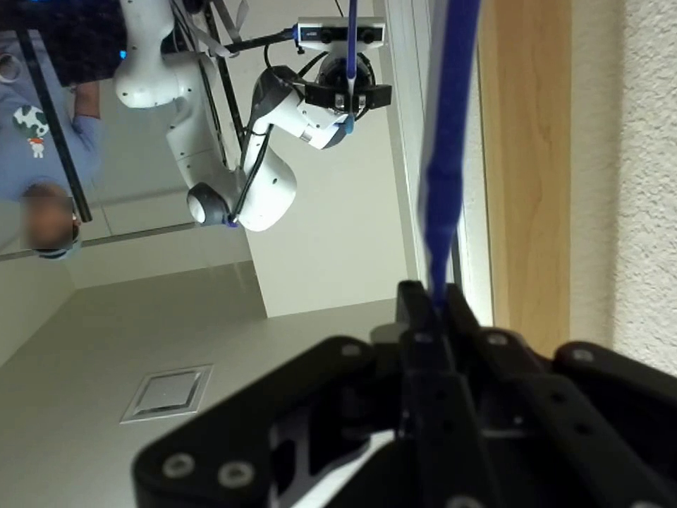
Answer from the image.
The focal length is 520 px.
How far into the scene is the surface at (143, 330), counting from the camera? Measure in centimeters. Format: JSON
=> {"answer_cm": 311.1}
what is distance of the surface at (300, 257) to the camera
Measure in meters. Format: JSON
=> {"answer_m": 2.753}
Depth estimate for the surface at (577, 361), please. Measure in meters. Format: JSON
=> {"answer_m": 0.117}
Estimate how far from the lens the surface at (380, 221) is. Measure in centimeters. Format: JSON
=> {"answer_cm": 262.5}
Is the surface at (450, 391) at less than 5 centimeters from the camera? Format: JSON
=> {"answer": false}
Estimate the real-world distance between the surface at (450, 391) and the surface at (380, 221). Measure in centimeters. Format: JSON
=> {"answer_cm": 254.1}
